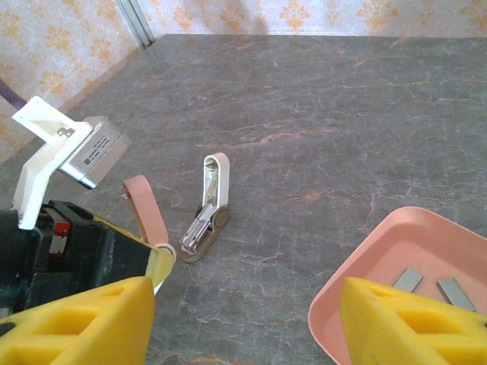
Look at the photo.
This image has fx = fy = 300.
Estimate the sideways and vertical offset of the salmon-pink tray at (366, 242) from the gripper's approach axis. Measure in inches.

3.6 to the right, 2.7 down

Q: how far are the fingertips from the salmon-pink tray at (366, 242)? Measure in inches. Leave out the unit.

6.3

